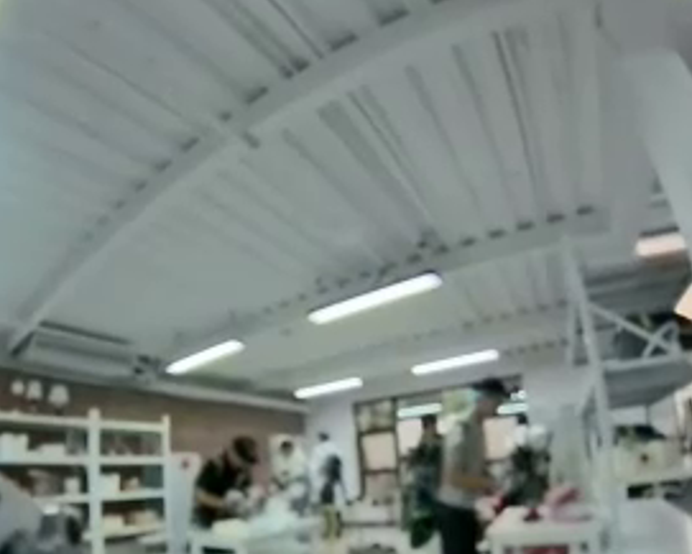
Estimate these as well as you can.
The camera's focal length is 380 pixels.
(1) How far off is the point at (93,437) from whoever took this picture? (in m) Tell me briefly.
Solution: Around 3.64 m.
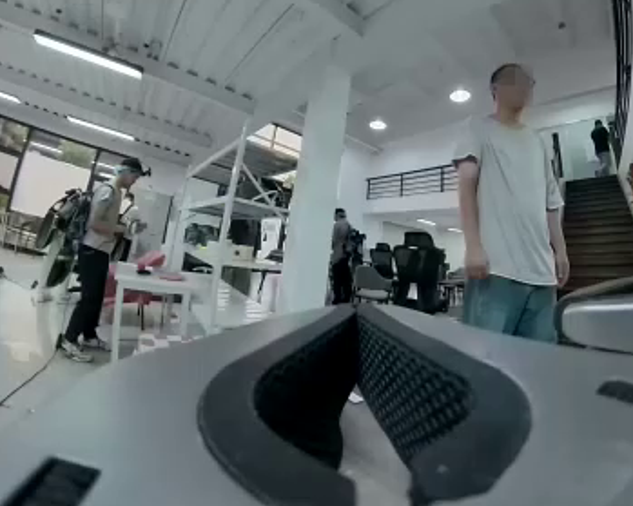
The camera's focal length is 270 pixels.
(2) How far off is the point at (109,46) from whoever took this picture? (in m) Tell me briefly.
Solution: Around 1.67 m.
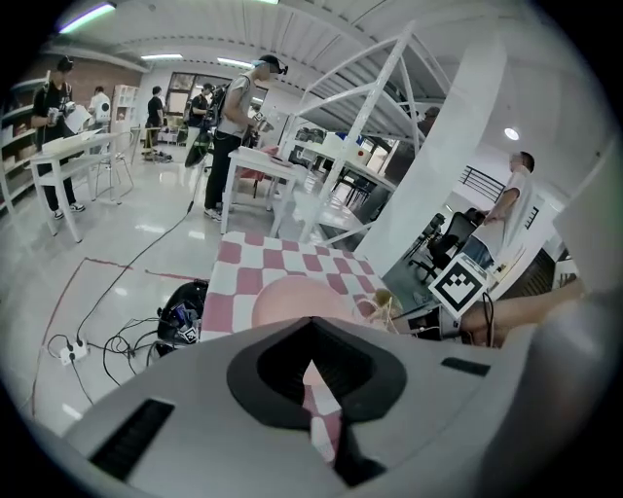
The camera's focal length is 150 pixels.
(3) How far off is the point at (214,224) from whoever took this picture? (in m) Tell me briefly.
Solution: Around 1.41 m.
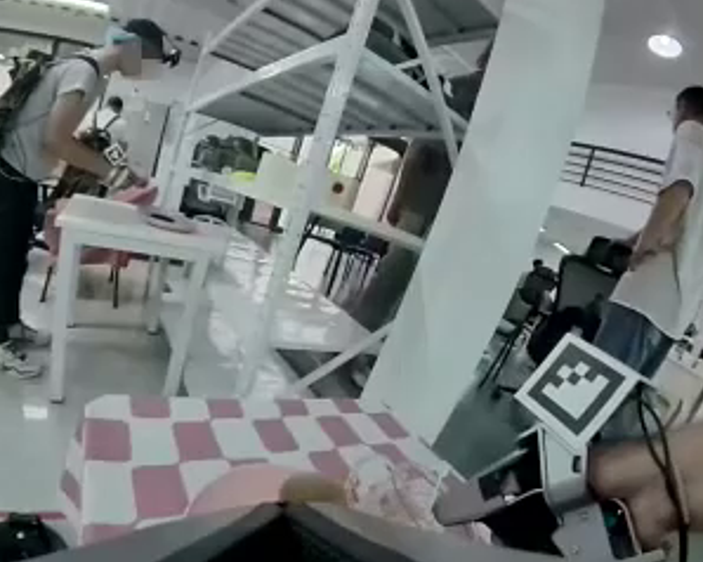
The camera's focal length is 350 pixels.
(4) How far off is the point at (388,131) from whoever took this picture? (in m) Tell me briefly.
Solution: Around 1.55 m.
